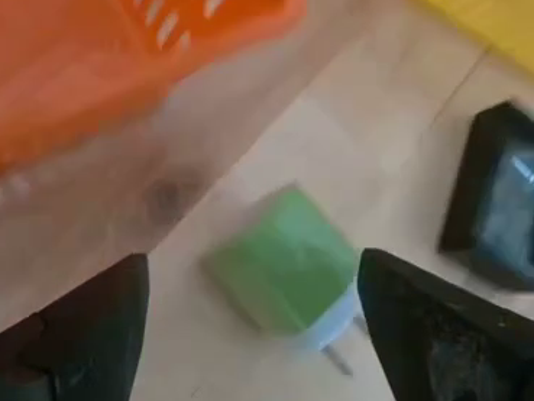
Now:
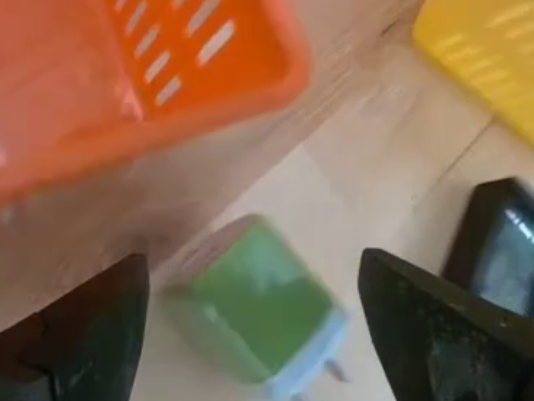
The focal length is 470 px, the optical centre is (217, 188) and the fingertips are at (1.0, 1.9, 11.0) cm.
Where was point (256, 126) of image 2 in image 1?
[261, 76]
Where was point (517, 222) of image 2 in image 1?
[517, 144]
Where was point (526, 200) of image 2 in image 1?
[524, 121]
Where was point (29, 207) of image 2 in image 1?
[66, 166]
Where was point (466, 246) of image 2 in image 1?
[472, 173]
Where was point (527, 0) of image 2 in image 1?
out of view
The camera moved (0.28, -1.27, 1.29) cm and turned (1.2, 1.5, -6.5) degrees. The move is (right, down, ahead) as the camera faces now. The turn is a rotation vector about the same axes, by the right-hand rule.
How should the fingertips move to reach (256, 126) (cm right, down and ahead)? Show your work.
Match in image 1: (261, 76)
Lens distortion: small
Corrected for the turn = (261, 76) rotated by (-1.2, -1.5, 6.5) degrees = (260, 92)
Disparity in y = 92 − 126 = -34 px
Pixels from centre = 92 − 188 = -96 px
Depth = (focal length × move down − pixels from centre × move ahead) / disparity = (470 × (-1.27) − (-96) × 1.29) / (-34) = (-596.9 − (-123.84)) / (-34) = -473.06 / (-34) = 13.9 cm
Right of the camera = (x − centre x) × depth / focal length = (256 − 217) × 13.9 / 470 = 1.2 cm
Down from the camera = (y − centre y) × depth / focal length = (126 − 188) × 13.9 / 470 = -1.8 cm
From the fingertips = (right, down, depth) − fingertips = (1.2, -1.8, 13.9) − (1.0, 1.9, 11.0) = (0.2, -3.7, 2.9) cm
Would the fingertips close on that exact spot? no
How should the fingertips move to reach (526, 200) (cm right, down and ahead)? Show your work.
Match in image 1: (524, 121)
Lens distortion: small
Corrected for the turn = (524, 121) rotated by (-1.2, -1.5, 6.5) degrees = (511, 166)
Disparity in y = 166 − 200 = -34 px
Pixels from centre = 166 − 188 = -22 px
Depth = (focal length × move down − pixels from centre × move ahead) / disparity = (470 × (-1.27) − (-22) × 1.29) / (-34) = (-596.9 − (-28.38)) / (-34) = -568.52 / (-34) = 16.7 cm
Right of the camera = (x − centre x) × depth / focal length = (526 − 217) × 16.7 / 470 = 11.0 cm
Down from the camera = (y − centre y) × depth / focal length = (200 − 188) × 16.7 / 470 = 0.4 cm
From the fingertips = (right, down, depth) − fingertips = (11.0, 0.4, 16.7) − (1.0, 1.9, 11.0) = (10.0, -1.5, 5.7) cm
Would the fingertips close on that exact spot? no
